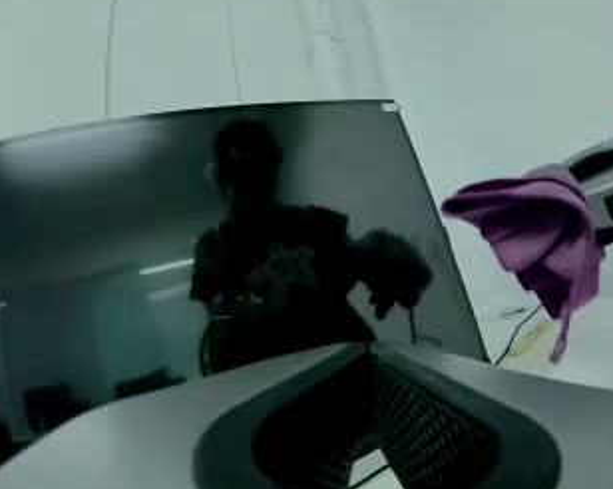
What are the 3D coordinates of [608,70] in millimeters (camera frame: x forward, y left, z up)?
(379, -652, 371)

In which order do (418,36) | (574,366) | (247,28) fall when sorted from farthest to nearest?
(418,36), (247,28), (574,366)

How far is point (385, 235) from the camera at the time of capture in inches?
12.20

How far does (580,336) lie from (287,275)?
1.910 feet

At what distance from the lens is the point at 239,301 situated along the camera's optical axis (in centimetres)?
26.6

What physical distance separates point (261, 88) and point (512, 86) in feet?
2.173

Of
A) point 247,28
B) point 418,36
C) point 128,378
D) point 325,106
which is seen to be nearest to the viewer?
point 128,378

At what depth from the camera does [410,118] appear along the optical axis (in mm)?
795

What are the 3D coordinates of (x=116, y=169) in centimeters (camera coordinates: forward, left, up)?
(25.8, 17.5, 6.2)

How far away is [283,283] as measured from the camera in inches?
10.90

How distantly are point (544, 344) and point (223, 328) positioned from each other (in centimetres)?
57.9

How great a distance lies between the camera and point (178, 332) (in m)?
0.250

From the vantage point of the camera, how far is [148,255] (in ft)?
0.836

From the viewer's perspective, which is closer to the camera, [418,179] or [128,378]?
[128,378]

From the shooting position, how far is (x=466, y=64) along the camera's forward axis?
2.239 ft

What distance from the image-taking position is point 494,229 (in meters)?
0.152

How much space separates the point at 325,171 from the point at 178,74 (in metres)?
0.569

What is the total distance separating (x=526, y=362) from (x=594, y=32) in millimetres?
751

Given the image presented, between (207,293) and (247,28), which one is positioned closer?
(207,293)

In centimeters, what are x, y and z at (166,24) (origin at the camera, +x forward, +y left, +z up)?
(62.8, 38.2, 52.9)

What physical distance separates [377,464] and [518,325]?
450mm

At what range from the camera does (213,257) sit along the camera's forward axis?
0.266 meters
